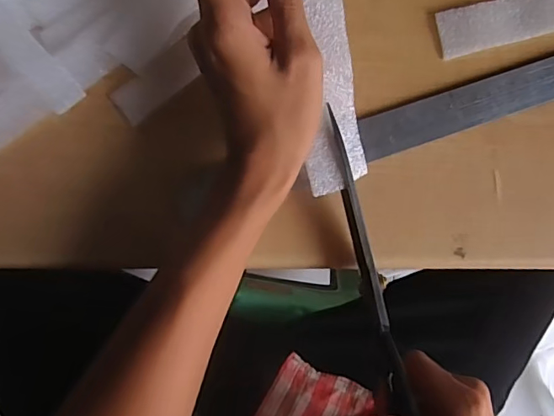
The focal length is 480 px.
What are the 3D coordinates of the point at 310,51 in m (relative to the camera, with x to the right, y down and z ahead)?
(0.017, -0.080, 0.238)

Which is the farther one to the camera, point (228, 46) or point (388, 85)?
point (388, 85)

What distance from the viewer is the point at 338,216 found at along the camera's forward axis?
0.32m

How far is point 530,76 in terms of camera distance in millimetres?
314

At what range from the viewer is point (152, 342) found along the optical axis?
0.879 ft

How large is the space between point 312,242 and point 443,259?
0.09 meters

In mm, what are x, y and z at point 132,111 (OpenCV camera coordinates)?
(-93, -64, 321)

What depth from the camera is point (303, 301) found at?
0.56 m

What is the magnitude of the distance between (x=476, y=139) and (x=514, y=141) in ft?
0.09

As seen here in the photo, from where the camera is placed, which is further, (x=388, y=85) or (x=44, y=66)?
(x=388, y=85)

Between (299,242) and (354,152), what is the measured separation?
70 mm

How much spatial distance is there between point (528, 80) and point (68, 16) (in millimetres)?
305

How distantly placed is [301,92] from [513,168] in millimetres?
172

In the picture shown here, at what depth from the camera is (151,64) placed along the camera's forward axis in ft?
1.02

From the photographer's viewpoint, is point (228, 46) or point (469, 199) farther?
point (469, 199)

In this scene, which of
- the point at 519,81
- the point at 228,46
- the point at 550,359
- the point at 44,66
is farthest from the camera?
the point at 550,359

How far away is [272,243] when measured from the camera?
31.8cm

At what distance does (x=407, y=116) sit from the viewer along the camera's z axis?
12.40 inches

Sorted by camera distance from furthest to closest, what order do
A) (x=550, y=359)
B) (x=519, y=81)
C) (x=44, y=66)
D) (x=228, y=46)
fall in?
(x=550, y=359) → (x=519, y=81) → (x=44, y=66) → (x=228, y=46)

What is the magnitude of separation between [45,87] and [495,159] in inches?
11.08

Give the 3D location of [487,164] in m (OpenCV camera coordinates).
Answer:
(0.145, -0.030, 0.318)

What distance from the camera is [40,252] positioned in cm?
32.6

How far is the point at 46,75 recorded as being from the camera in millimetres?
267
